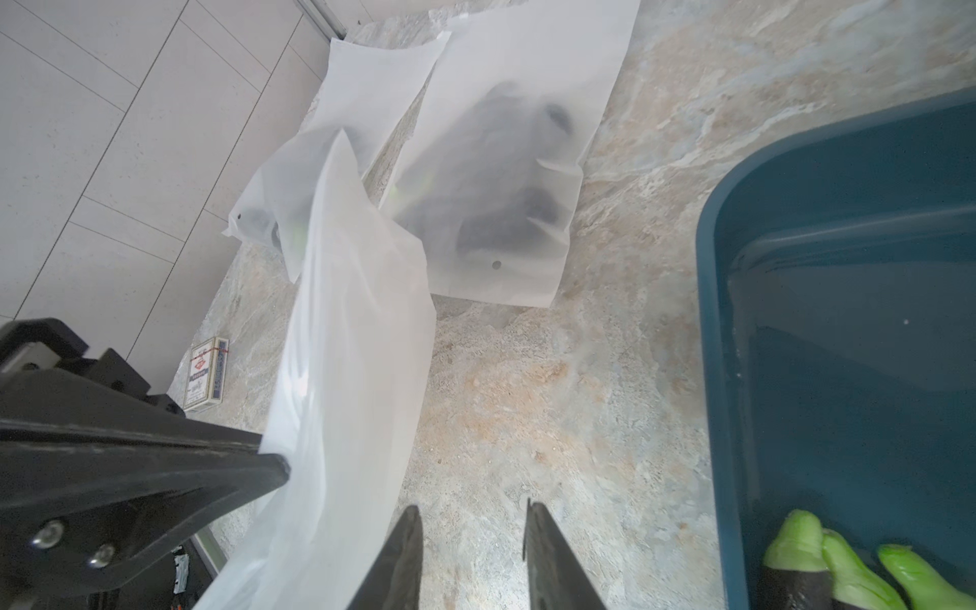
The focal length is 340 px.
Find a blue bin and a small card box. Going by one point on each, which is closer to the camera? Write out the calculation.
Blue bin: pixel (710, 316), depth ≈ 16.8 cm
Small card box: pixel (206, 374), depth ≈ 47.7 cm
Depths: 16.8 < 47.7
Closer: blue bin
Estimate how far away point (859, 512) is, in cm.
17.6
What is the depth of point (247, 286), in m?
0.529
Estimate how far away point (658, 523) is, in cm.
21.3
